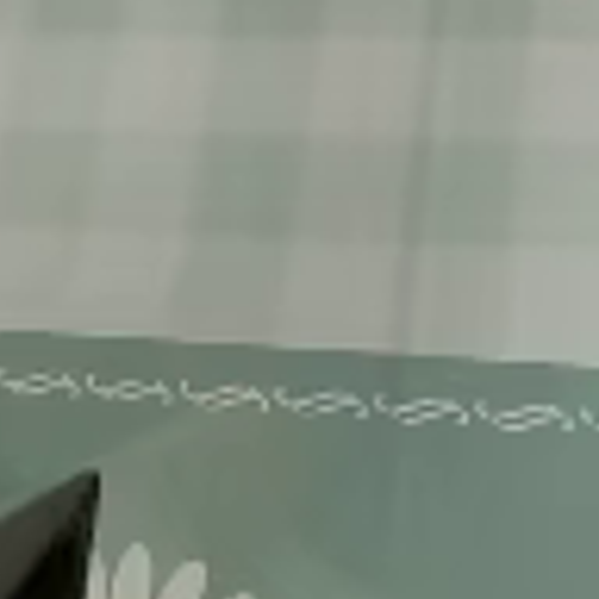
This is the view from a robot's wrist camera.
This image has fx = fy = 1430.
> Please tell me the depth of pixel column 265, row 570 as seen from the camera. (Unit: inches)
19.0 in
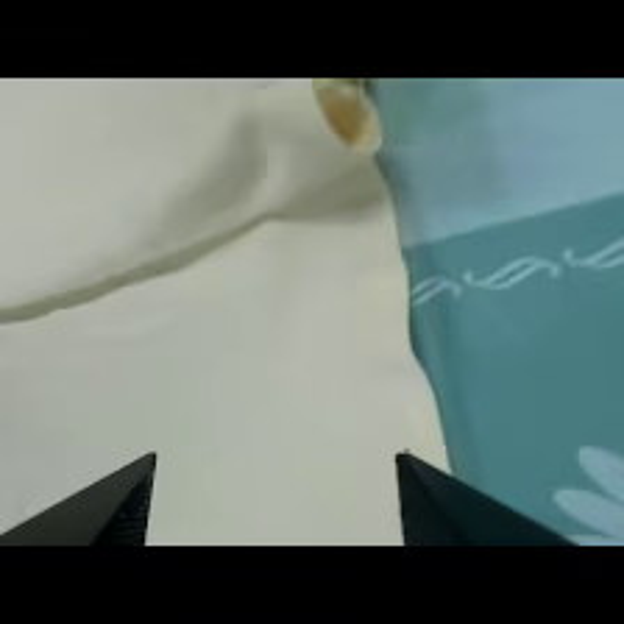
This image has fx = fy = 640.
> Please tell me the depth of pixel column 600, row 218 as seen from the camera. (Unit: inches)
8.4 in
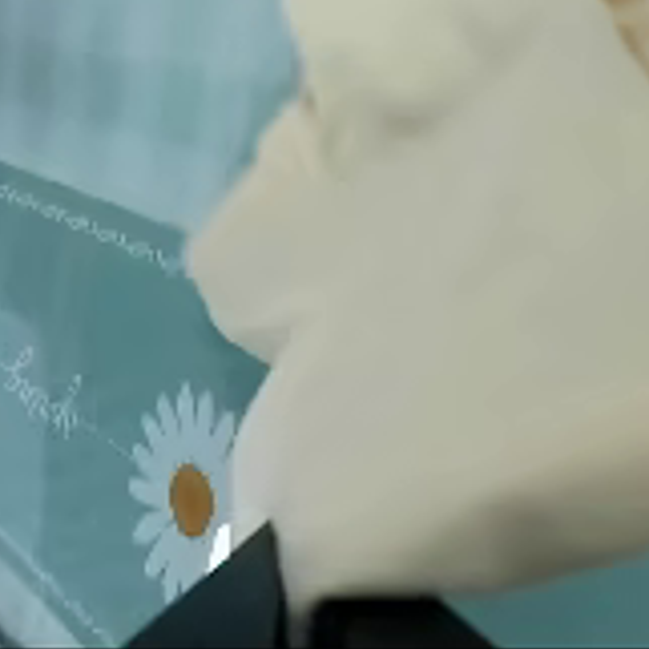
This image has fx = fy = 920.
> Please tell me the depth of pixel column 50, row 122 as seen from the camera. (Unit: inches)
23.7 in
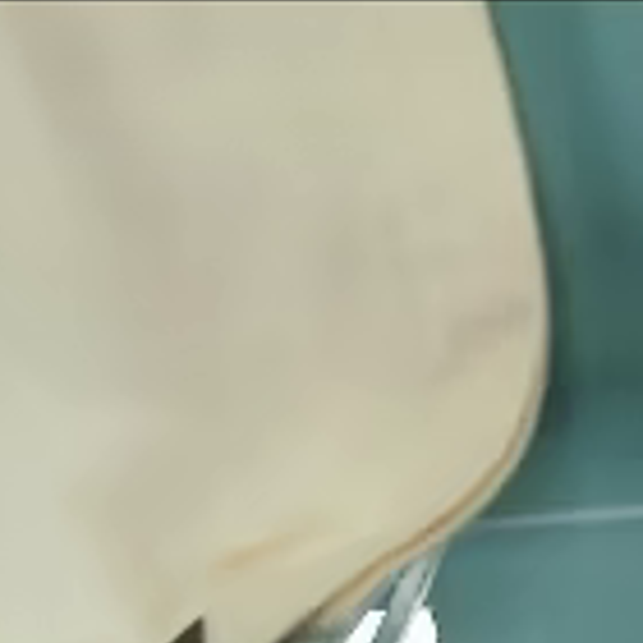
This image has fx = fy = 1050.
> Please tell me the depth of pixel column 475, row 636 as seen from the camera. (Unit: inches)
7.5 in
